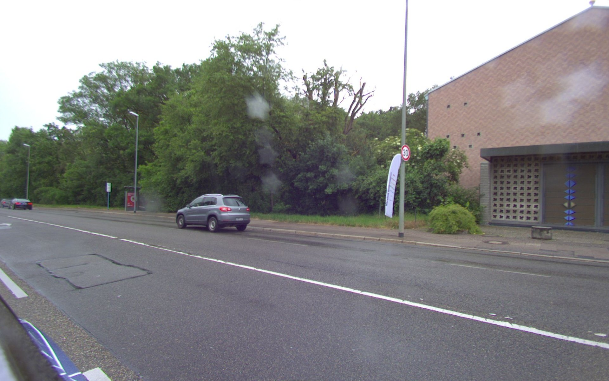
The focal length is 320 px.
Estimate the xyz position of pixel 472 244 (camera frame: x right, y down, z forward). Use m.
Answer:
(5.68, 1.75, 10.40)

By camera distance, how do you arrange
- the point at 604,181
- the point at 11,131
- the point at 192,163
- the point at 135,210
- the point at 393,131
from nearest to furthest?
the point at 604,181
the point at 192,163
the point at 135,210
the point at 393,131
the point at 11,131

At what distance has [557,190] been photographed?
52.0 feet

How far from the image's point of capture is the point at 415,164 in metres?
19.4

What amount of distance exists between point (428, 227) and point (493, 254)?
6.40 metres

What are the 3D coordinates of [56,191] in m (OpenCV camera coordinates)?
(-39.69, 0.42, 51.74)

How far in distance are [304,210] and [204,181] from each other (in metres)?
11.0

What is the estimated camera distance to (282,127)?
2020 cm

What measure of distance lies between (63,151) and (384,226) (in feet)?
197

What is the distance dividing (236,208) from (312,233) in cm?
344

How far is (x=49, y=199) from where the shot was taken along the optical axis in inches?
2337

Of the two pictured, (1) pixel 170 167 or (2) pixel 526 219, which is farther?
(1) pixel 170 167

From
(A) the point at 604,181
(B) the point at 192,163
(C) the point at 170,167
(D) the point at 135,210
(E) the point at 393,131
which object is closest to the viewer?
(A) the point at 604,181

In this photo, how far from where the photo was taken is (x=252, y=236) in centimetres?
1286

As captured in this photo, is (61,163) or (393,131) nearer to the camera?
(393,131)

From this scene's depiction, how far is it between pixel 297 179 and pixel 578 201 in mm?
14666

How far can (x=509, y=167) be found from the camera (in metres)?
17.0

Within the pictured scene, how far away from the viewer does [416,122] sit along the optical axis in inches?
1965

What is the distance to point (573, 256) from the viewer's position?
27.9ft

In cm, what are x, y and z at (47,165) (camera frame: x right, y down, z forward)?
(-4427, -412, 5558)

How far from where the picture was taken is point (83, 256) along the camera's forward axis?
7975 millimetres

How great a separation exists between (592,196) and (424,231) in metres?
8.62

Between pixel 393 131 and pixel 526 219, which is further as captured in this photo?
pixel 393 131
